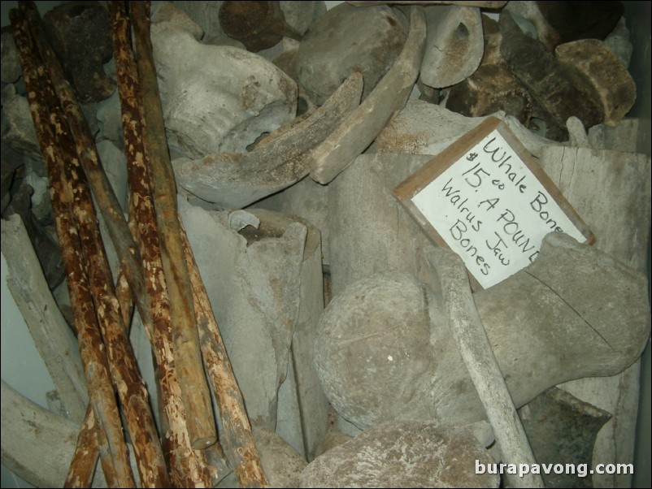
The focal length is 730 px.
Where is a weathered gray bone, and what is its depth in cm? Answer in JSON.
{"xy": [515, 316], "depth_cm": 88.9}
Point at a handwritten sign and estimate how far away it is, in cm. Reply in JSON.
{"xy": [489, 203], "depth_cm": 98.6}
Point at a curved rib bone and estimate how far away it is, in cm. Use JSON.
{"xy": [268, 156], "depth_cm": 100.8}
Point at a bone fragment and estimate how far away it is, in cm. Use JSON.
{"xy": [483, 365], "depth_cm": 83.9}
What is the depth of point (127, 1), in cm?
117.0
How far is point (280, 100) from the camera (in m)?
1.081
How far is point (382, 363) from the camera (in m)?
0.847
